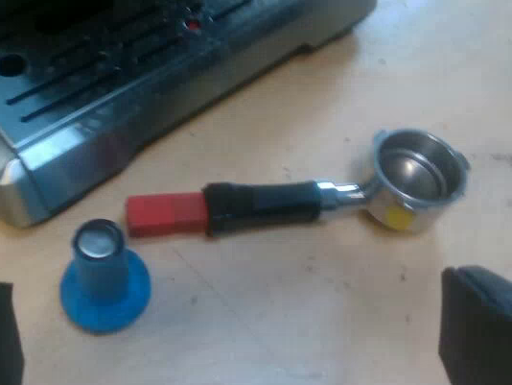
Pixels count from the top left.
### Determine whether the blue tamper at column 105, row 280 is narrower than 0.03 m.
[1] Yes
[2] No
2

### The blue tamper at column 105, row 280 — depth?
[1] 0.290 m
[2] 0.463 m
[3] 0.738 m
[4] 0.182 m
1

